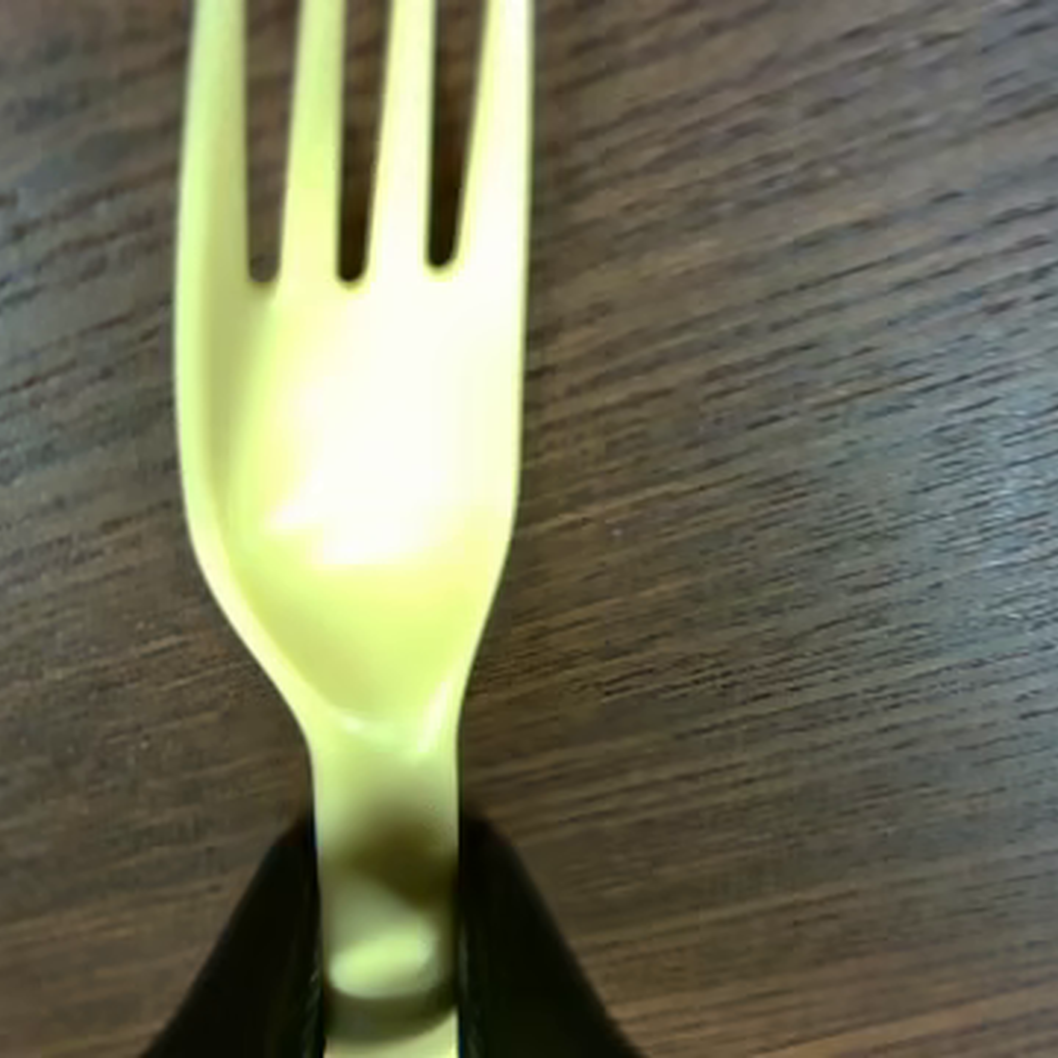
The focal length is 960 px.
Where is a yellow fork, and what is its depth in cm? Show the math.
Position in the image: (348, 380)
Endpoints: (188, 519), (508, 530)
Apparent size = √((508 - 188)² + (530 - 519)²) = 320 px
Physical size ≈ 2.7 cm
Distance = focal length × physical size / apparent size = 960 × 2.7 / 320 = 8.1 cm
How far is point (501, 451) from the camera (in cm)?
7.7
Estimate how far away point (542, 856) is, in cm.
10.1
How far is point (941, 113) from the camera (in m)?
0.07
